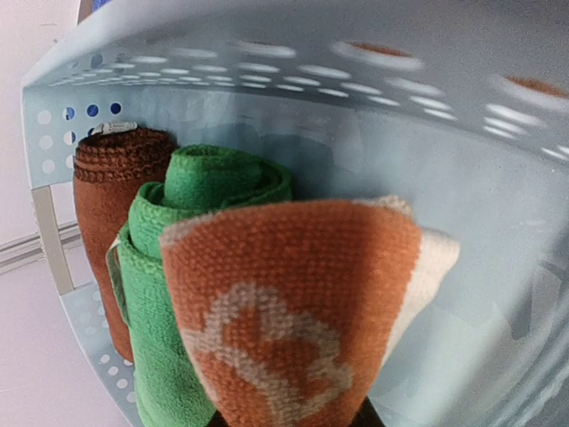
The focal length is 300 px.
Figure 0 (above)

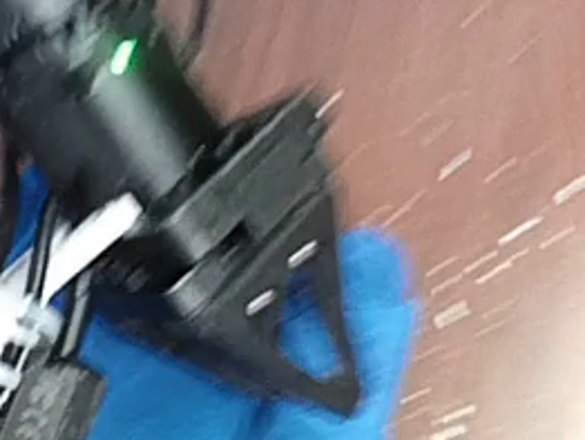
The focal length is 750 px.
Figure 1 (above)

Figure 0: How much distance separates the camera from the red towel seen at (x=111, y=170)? About 4.6 inches.
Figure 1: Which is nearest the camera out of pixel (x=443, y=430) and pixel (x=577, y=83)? Pixel (x=443, y=430).
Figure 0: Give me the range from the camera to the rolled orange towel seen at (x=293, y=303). Around 2.0 inches.
